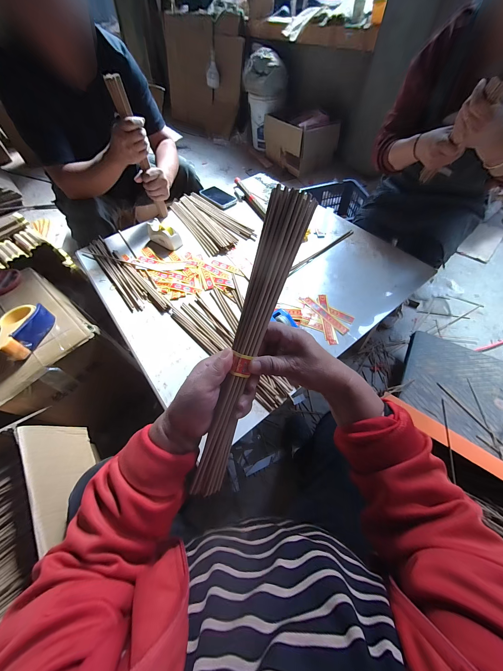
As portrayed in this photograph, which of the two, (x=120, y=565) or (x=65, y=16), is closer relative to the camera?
(x=120, y=565)

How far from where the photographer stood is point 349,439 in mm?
267

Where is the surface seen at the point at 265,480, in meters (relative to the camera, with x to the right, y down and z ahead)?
(0.047, 0.479, 0.771)

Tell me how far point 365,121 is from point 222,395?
6.970 ft

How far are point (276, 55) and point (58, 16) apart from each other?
1.614 meters

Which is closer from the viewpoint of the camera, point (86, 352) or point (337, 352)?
point (337, 352)

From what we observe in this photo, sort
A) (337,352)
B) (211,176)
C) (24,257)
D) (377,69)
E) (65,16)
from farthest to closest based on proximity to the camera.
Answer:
(211,176) > (377,69) > (24,257) > (65,16) > (337,352)

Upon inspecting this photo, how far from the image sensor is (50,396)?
24.87 inches

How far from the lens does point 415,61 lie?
0.639 meters

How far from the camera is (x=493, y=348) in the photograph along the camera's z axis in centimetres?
100.2

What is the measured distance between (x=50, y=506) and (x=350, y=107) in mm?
2406

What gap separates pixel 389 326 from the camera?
104.3 cm

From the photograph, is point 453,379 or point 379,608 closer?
point 379,608

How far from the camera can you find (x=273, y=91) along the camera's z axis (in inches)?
67.03

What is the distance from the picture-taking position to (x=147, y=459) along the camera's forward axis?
0.255m

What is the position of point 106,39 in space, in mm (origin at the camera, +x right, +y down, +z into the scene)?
(-425, -870, 686)

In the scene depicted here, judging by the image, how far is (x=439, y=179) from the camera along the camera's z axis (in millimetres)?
746

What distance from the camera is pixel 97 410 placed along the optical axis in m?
0.850

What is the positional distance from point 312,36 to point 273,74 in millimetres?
294

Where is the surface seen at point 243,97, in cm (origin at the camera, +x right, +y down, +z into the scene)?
(-6.7, -190.7, 187.1)

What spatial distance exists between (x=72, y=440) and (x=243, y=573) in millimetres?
558

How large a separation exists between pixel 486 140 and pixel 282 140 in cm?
163.4

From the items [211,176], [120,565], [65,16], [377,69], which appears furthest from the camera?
[211,176]
